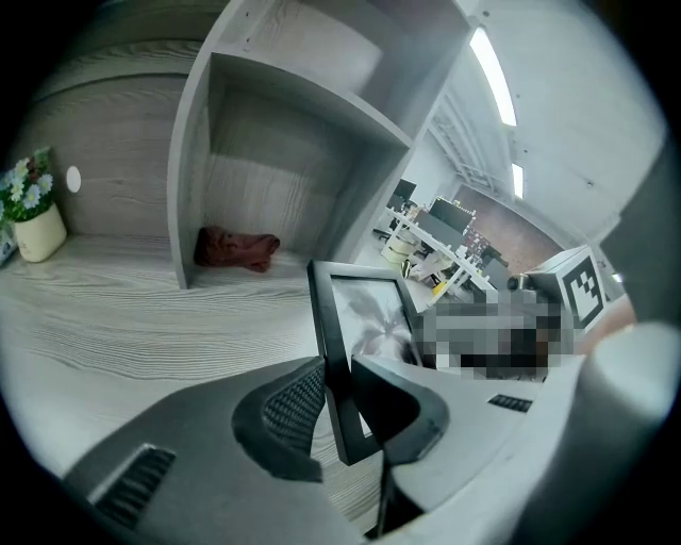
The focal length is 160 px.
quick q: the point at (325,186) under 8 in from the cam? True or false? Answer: False.
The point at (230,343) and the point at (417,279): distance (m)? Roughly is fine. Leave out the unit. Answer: 2.83
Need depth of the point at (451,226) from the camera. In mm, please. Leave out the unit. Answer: 1853
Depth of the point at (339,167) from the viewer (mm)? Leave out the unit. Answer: 283
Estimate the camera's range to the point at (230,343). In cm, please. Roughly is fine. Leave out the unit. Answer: 15
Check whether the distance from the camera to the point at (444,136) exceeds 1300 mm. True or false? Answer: True.
